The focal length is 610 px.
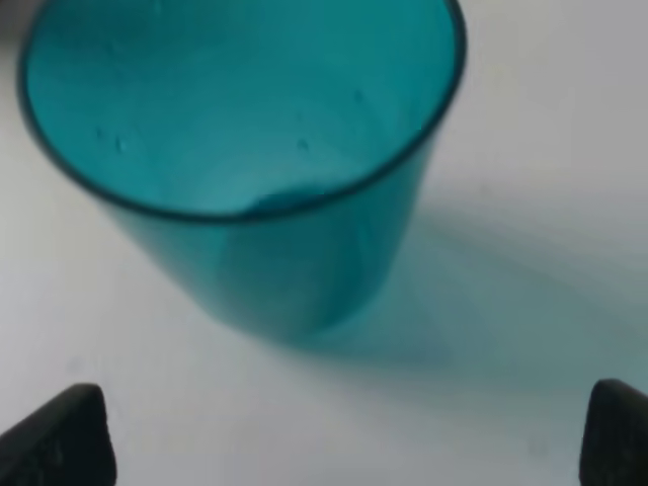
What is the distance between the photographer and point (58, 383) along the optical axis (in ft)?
0.60

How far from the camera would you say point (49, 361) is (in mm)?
186
